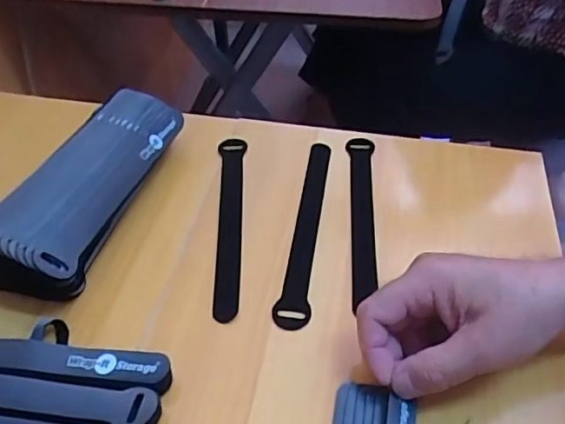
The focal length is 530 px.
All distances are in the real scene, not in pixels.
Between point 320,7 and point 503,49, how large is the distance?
294 mm

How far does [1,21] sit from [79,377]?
587 millimetres

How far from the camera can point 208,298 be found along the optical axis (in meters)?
0.398

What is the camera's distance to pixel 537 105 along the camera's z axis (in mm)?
753

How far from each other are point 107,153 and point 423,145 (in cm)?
28.3

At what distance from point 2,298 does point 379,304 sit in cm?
27.2

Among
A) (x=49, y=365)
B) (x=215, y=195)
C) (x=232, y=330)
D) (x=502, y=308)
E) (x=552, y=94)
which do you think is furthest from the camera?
(x=552, y=94)

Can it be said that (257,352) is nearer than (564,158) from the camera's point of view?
Yes

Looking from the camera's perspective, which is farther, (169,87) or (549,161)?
(169,87)

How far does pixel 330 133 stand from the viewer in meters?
0.517

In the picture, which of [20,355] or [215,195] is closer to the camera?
[20,355]

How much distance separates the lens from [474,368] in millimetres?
294

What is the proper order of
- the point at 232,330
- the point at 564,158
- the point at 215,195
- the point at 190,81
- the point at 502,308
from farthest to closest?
1. the point at 190,81
2. the point at 564,158
3. the point at 215,195
4. the point at 232,330
5. the point at 502,308

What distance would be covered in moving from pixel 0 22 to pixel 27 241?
50.3 centimetres

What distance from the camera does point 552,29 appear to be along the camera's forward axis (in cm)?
70.1

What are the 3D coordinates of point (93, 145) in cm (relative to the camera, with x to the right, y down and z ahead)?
(-15.3, -5.4, 43.7)

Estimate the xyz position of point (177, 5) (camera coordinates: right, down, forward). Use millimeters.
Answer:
(-127, -250, 649)

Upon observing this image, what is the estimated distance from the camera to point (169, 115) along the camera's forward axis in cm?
47.7

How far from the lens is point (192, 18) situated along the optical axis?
0.714 metres

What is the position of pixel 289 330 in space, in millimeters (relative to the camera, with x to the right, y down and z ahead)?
(5, 83, 370)

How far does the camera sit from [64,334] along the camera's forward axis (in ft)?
1.216

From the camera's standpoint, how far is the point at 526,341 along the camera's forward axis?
0.291 m
